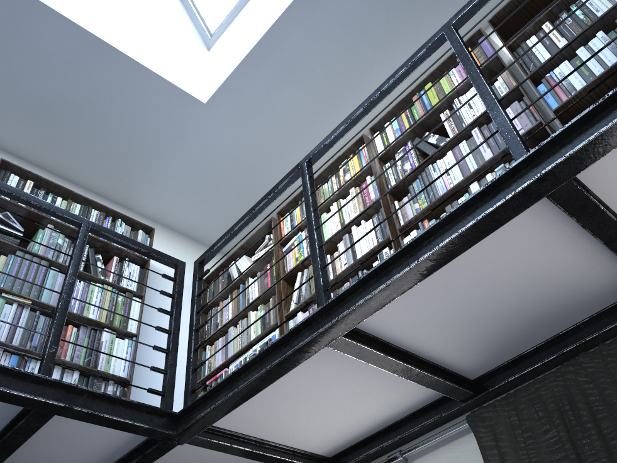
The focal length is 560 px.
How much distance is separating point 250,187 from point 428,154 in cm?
165

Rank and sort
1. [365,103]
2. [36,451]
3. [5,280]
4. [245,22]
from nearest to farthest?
[365,103] → [36,451] → [5,280] → [245,22]

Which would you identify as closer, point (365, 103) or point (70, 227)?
point (365, 103)

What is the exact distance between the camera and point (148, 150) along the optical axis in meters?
3.84

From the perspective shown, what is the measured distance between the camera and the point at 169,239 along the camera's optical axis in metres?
4.34

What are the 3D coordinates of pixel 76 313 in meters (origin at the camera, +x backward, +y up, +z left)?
(-3.07, -0.45, 1.27)

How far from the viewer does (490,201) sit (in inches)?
61.7

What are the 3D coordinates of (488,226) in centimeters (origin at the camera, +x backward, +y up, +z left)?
(-156, 1, -51)

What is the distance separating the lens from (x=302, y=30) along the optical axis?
330 cm

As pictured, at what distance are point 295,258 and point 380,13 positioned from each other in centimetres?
157

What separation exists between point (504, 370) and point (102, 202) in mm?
3008

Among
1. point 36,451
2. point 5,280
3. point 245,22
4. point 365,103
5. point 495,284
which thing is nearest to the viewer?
point 495,284

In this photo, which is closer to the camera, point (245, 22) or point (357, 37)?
point (357, 37)

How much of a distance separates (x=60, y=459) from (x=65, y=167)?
2.06m

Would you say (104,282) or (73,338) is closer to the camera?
(73,338)

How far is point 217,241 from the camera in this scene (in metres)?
2.83

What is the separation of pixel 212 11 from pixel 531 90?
7.71ft

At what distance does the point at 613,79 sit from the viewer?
226 cm

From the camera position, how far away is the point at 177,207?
13.9ft

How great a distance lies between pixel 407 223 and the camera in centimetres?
278

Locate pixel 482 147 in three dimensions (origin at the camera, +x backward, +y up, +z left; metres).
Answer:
(-2.61, 0.40, -0.82)

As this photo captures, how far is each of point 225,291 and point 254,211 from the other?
1432 mm

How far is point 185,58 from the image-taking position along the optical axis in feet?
12.4
